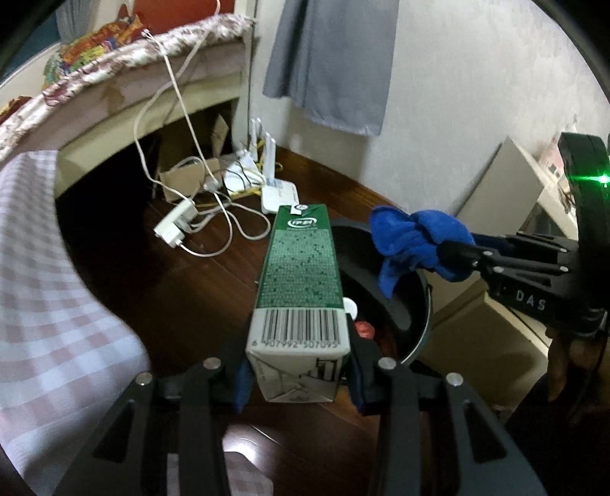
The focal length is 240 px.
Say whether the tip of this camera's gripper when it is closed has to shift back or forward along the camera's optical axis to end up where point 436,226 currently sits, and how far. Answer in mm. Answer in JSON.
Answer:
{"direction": "forward", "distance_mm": 22}

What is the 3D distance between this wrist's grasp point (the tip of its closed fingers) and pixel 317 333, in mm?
48

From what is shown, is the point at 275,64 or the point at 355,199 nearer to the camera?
the point at 275,64

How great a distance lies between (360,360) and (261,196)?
62.3cm

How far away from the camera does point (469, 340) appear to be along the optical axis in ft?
0.997

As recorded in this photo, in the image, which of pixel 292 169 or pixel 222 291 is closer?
pixel 222 291

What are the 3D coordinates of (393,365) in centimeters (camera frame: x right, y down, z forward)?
(3.5, 3.8, 7.3)

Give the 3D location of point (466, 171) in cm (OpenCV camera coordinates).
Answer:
(43.1, -22.6, 45.1)

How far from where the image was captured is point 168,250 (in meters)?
0.565

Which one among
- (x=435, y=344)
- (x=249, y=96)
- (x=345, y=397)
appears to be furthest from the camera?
(x=249, y=96)

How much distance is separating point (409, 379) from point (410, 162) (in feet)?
2.062

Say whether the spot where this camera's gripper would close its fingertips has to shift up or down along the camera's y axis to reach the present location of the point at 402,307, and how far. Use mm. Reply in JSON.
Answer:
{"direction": "down", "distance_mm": 44}

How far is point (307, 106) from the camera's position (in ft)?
1.378

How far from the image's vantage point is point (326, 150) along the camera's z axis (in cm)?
68.8

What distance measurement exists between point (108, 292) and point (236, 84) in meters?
0.730

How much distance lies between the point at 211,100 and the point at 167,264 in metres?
0.502

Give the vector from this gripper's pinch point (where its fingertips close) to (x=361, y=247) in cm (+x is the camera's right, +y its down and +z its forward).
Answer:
(10.6, -5.6, 25.1)

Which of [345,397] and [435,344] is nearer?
[435,344]

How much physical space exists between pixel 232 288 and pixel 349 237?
305 mm

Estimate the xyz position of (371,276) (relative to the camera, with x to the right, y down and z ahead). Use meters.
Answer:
(0.134, 0.029, 0.414)

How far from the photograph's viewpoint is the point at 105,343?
0.102 meters

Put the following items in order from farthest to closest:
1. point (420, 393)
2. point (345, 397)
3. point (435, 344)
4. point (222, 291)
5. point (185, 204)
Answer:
1. point (185, 204)
2. point (222, 291)
3. point (345, 397)
4. point (435, 344)
5. point (420, 393)

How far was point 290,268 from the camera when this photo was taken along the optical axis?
115mm

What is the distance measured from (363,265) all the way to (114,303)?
1.960 ft

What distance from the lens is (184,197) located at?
60.9 centimetres

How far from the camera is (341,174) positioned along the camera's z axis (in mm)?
714

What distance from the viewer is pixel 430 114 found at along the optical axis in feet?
1.362
